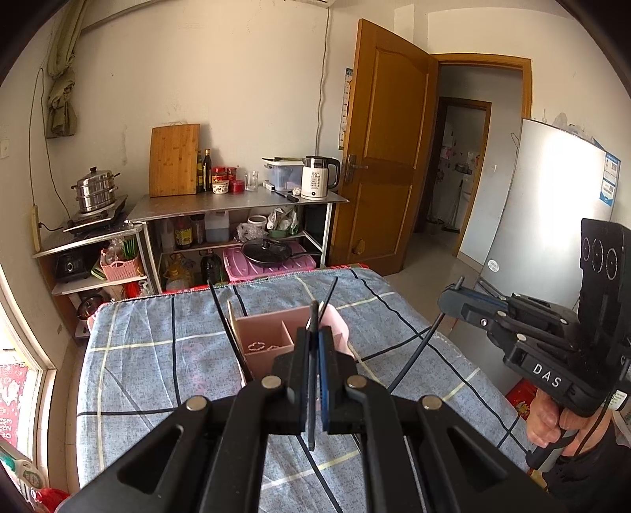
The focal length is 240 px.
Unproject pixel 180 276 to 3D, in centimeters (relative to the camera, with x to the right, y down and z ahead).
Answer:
(-82.9, 3.0, 137.2)

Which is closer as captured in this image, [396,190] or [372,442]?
[372,442]

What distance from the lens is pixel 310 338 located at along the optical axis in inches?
4.55

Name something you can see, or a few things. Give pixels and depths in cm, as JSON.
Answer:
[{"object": "pink holder", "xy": [273, 338], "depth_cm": 34.0}]

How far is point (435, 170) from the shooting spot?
9.564ft

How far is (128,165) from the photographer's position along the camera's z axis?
1.06 m

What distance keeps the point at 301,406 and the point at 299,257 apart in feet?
4.38

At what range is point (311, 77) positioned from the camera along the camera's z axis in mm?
1272

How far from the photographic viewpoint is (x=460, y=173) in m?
3.23

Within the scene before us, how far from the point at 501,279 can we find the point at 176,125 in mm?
1877

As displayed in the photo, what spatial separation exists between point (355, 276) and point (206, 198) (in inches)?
38.68

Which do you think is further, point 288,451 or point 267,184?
point 267,184

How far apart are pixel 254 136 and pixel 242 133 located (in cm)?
8.8

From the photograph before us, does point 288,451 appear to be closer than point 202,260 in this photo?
Yes

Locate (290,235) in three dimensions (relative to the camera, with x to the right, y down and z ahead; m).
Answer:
(-0.151, -0.246, 1.655)

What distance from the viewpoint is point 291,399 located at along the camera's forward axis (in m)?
0.07

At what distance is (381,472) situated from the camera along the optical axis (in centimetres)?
4.2

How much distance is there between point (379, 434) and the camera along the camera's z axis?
0.179 ft
